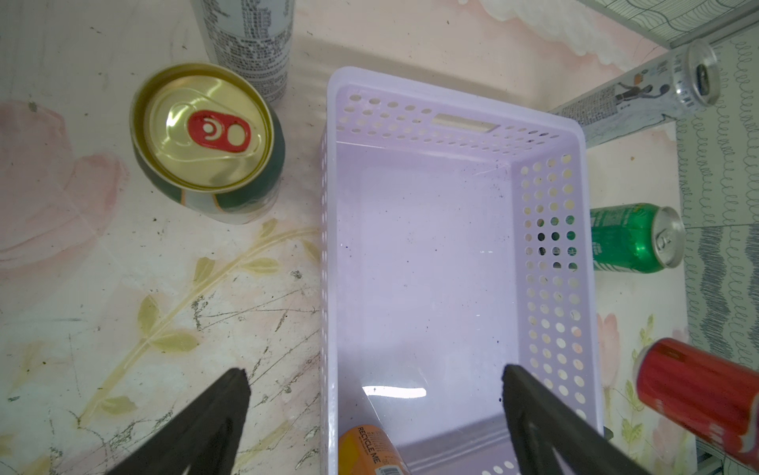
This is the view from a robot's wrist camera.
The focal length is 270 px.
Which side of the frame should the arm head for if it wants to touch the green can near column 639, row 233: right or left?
Right.
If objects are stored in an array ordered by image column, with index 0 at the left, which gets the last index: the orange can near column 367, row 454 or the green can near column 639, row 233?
The green can.
